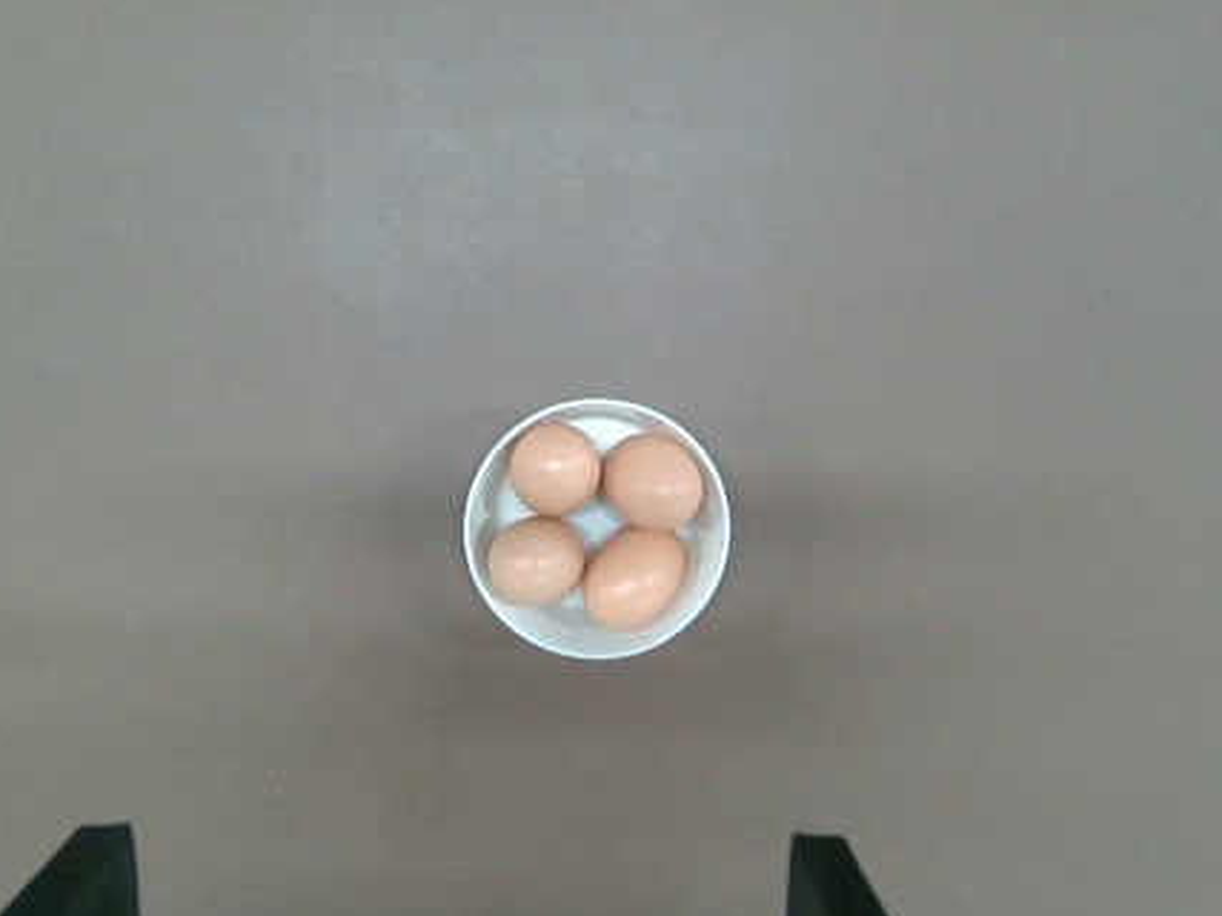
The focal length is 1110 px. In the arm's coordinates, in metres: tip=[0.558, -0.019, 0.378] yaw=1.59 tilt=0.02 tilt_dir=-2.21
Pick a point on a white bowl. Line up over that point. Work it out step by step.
White bowl: at (559, 628)
Spot straight below the gripper: (526, 509)
Offset right in the image ≈ 0.014 m
Offset up in the image ≈ -0.057 m
Image right, in the arm's axes = (cos(yaw), sin(yaw)) = (cos(1.59), sin(1.59)) = (-0.019, 1.000)
Image up, in the arm's axes = (-sin(yaw), cos(yaw)) = (-1.000, -0.019)
Move = offset right × image right + offset up × image up = 0.014 × (-0.019, 1.000) + (-0.057) × (-1.000, -0.019) = (0.057, 0.015) m
Goal = tip + move = (0.558, -0.019) + (0.057, 0.015) = (0.615, -0.004) m
Distance to move = √(0.057² + 0.015²) = 0.059 m
Lined up already (within 0.02 m)? 0.059 ≥ 0.02, so no
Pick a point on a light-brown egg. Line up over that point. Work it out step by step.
Light-brown egg: at (533, 556)
Spot straight below the gripper: (526, 509)
Offset right in the image ≈ 0.003 m
Offset up in the image ≈ -0.021 m
Image right, in the arm's axes = (cos(yaw), sin(yaw)) = (cos(1.59), sin(1.59)) = (-0.019, 1.000)
Image up, in the arm's axes = (-sin(yaw), cos(yaw)) = (-1.000, -0.019)
Move = offset right × image right + offset up × image up = 0.003 × (-0.019, 1.000) + (-0.021) × (-1.000, -0.019) = (0.021, 0.003) m
Goal = tip + move = (0.558, -0.019) + (0.021, 0.003) = (0.579, -0.016) m
Distance to move = √(0.021² + 0.003²) = 0.021 m
Lined up already (within 0.02 m)? 0.021 ≥ 0.02, so no
